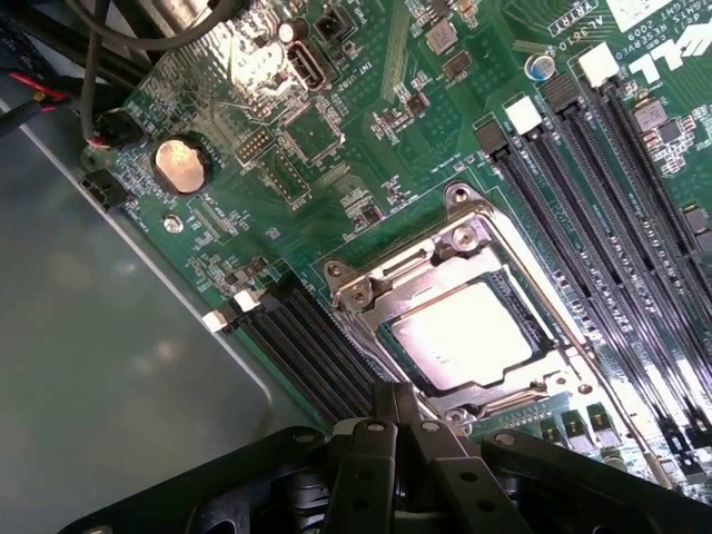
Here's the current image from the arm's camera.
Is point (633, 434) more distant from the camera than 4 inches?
yes
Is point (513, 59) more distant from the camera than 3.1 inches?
yes
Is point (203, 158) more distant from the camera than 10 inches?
no
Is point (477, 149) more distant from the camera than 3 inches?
yes
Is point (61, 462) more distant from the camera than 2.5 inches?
yes
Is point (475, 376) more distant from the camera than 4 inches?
yes
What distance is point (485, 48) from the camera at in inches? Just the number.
4.9
